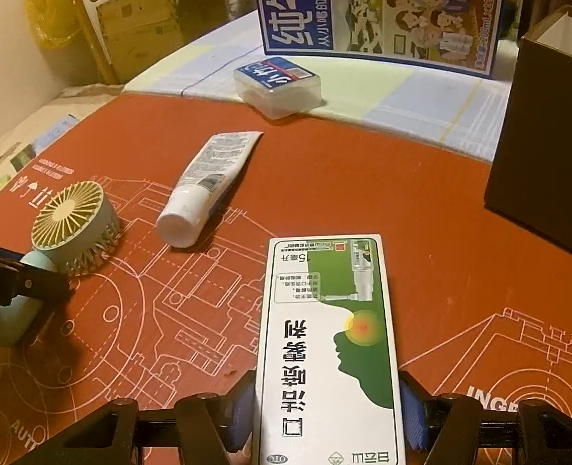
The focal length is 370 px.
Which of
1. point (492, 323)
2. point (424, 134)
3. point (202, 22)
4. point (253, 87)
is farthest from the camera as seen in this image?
point (202, 22)

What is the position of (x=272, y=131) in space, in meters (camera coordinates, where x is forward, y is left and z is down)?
(0.323, 0.013, -0.089)

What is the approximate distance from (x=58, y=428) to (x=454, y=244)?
25.2 cm

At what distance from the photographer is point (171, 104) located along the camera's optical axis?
1.307 feet

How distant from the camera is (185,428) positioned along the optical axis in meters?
0.076

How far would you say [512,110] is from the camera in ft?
0.562

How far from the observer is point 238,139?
12.10 inches

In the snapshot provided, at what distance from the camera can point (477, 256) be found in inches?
7.92

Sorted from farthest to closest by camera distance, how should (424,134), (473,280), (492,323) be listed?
(424,134)
(473,280)
(492,323)

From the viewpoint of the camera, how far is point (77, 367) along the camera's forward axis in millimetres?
185

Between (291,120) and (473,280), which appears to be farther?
(291,120)

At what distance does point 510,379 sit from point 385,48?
1.220ft

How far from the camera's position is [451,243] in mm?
210

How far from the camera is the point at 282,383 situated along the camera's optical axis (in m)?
0.118

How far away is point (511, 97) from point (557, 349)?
0.449 ft

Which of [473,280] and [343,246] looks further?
[473,280]

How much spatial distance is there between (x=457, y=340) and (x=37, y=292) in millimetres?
227

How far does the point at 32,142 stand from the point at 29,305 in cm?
84.1

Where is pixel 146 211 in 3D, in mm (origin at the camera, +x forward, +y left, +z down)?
(268, 104, -18)

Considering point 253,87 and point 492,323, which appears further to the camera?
point 253,87

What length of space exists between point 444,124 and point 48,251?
0.320 m

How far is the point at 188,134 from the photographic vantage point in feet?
1.117

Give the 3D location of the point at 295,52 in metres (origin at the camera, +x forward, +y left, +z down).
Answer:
(0.435, -0.006, -0.226)
